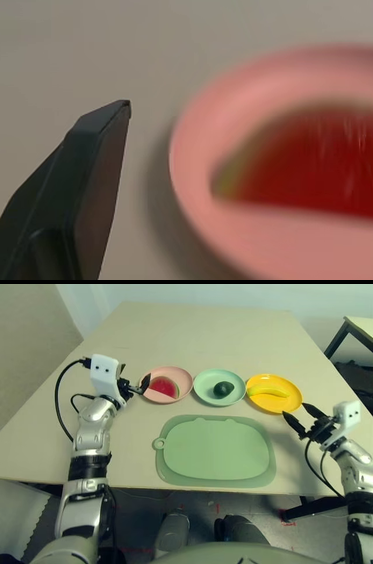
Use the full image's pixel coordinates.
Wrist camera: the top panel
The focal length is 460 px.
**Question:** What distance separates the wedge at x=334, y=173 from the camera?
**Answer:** Approximately 23.7 centimeters.

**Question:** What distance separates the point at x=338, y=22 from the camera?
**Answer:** Approximately 33.3 centimeters.

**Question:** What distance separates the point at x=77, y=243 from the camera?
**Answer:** Approximately 8.6 centimeters.

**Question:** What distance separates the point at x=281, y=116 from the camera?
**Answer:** Approximately 27.6 centimeters.

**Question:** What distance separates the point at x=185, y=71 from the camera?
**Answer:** Approximately 33.5 centimeters.

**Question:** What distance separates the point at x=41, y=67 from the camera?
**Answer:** Approximately 38.4 centimeters.

